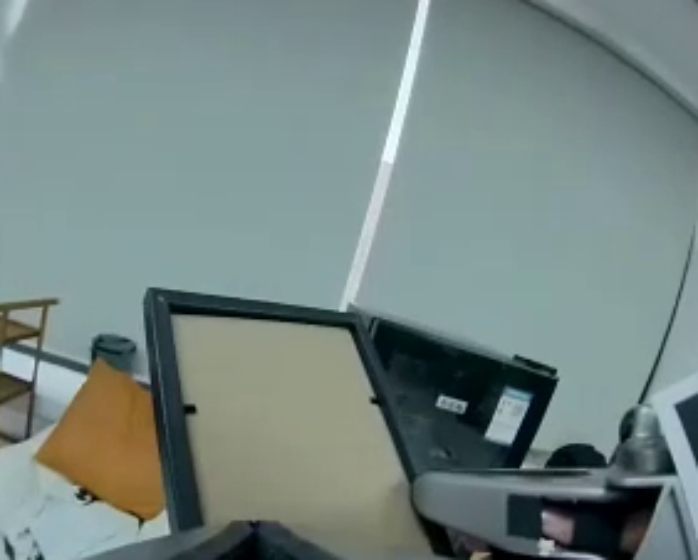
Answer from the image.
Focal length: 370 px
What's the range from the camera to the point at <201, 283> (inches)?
I'd say 53.8in.
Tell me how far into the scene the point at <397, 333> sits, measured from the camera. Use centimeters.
66.2cm, roughly.
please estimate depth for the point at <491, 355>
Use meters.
Around 0.687m.
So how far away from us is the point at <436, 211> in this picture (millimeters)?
1510mm, roughly.
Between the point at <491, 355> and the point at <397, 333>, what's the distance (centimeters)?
18.5cm or so.
